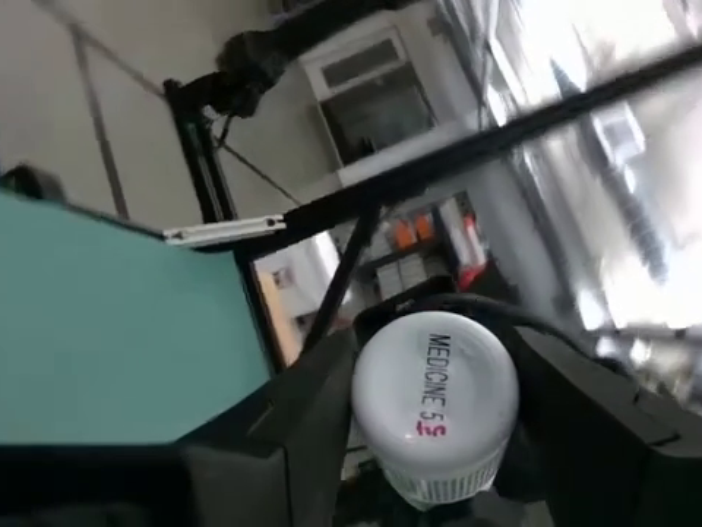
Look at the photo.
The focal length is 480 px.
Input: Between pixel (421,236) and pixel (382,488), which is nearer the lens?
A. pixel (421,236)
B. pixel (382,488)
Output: B
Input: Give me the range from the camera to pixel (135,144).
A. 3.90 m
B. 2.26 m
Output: B
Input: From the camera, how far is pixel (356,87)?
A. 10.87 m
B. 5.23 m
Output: B
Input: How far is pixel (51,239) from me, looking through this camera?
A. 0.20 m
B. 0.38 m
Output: B
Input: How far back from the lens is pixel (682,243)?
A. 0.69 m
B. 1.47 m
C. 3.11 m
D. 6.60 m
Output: C
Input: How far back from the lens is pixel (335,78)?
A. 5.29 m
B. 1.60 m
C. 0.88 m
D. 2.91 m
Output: A
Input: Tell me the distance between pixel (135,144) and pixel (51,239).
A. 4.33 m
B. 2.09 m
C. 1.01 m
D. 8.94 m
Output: B
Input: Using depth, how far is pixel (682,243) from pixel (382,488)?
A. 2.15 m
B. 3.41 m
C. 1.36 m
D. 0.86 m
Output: B
